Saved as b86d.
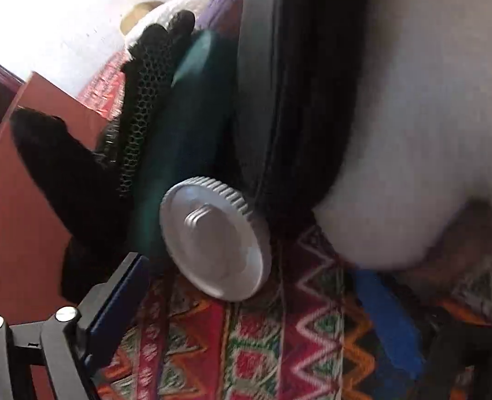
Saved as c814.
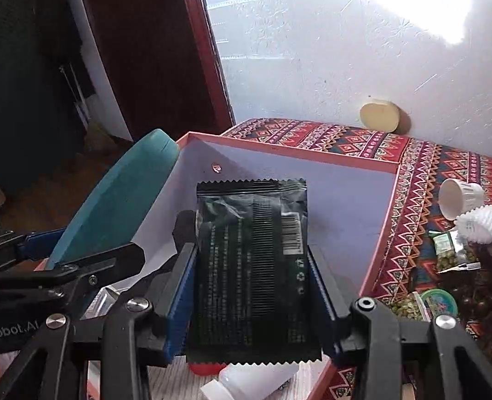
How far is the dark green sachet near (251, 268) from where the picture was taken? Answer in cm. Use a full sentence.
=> The distance between the lens and the dark green sachet near (251, 268) is 10.8 centimeters.
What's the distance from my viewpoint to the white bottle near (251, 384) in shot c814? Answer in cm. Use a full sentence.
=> From where the picture was taken, the white bottle near (251, 384) in shot c814 is about 18.6 centimeters away.
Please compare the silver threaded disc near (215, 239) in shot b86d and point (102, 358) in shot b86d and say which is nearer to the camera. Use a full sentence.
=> Of the silver threaded disc near (215, 239) in shot b86d and point (102, 358) in shot b86d, the camera is closer to point (102, 358) in shot b86d.
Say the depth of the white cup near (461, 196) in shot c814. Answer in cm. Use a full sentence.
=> The white cup near (461, 196) in shot c814 is at a depth of 29.3 centimeters.
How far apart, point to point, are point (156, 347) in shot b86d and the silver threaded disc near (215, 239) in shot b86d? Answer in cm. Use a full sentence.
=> Measured point to point, point (156, 347) in shot b86d and the silver threaded disc near (215, 239) in shot b86d are 9.6 centimeters apart.
